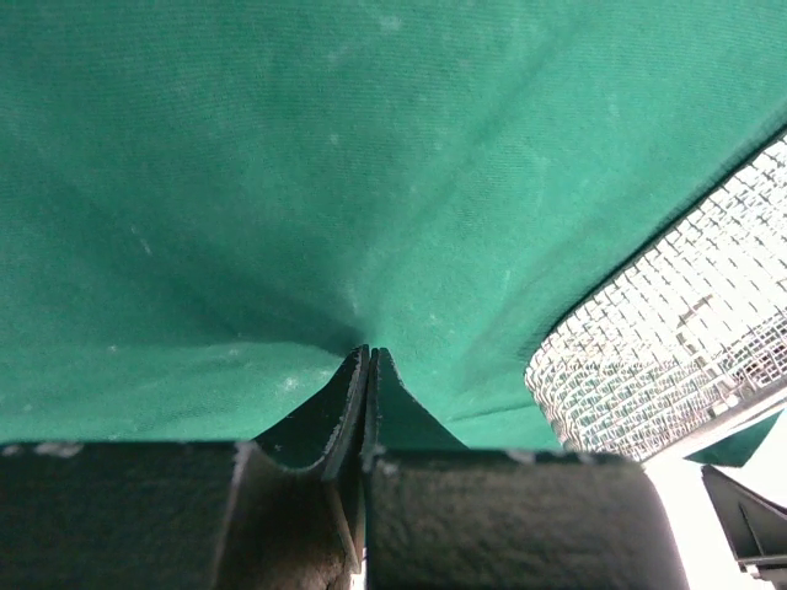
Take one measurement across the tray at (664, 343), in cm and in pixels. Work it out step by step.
Actual size: about 6.7 cm
Edges: (642, 254), (775, 411)
Size in pixels = sqrt((775 - 642)^2 + (411 - 254)^2) = 206 px
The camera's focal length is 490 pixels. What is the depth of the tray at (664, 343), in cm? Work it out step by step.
Distance from the camera = focal length * actual size / size in pixels = 490 * 6.7 / 206 = 15.9 cm
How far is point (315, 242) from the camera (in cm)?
11.0
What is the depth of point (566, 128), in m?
0.11
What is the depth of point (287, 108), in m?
0.08
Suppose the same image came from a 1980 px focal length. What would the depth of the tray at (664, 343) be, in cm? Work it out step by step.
Distance from the camera = focal length * actual size / size in pixels = 1980 * 6.7 / 206 = 64.4 cm
